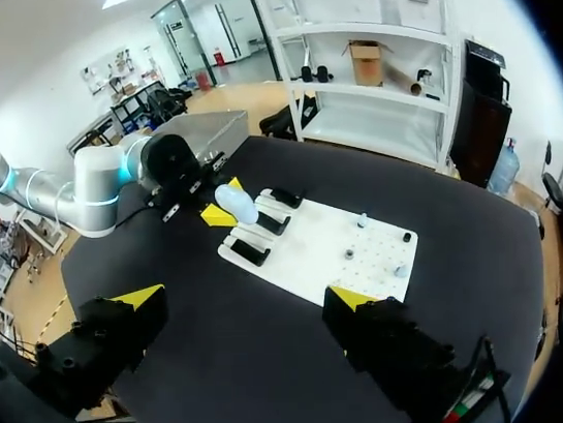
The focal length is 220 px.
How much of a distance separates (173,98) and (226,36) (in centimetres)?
185.0

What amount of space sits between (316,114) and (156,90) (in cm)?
208.2

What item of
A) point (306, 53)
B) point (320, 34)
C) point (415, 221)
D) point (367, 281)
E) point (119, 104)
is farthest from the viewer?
point (119, 104)

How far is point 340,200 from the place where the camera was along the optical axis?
0.38 meters

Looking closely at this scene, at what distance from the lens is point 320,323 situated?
0.841 feet

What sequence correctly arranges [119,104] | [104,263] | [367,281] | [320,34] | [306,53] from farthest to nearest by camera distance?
1. [119,104]
2. [306,53]
3. [320,34]
4. [104,263]
5. [367,281]

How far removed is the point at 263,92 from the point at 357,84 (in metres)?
2.17

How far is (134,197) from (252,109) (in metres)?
2.42

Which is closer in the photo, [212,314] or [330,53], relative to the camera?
[212,314]

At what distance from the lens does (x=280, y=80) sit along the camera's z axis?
331.6 centimetres

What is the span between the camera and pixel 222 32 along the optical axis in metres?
2.95

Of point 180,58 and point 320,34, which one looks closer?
point 320,34

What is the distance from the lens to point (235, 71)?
146.46 inches

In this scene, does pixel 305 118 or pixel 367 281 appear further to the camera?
pixel 305 118

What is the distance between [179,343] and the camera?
0.842 feet

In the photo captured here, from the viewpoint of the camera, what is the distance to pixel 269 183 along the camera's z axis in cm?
44.8

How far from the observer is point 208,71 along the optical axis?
381.8cm

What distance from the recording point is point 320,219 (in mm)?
359

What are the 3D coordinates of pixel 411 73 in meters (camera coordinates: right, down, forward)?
(1.037, -1.027, 1.200)

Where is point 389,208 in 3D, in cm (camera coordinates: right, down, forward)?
(19.2, -0.6, 35.3)

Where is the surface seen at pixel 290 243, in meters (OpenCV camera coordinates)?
(0.015, 0.050, 0.339)

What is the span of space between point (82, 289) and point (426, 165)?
6.319ft

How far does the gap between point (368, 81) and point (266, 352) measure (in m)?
1.45
